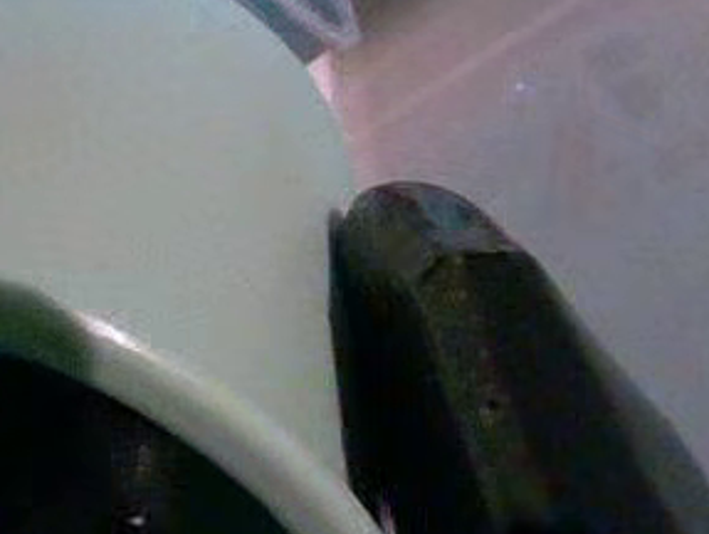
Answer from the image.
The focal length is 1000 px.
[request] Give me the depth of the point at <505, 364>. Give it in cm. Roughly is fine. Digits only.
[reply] 7
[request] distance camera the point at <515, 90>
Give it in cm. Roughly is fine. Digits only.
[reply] 29
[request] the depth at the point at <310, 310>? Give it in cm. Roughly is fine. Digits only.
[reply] 8
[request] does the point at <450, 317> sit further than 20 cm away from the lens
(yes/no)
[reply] No
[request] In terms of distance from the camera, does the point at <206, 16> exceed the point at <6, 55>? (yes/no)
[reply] Yes
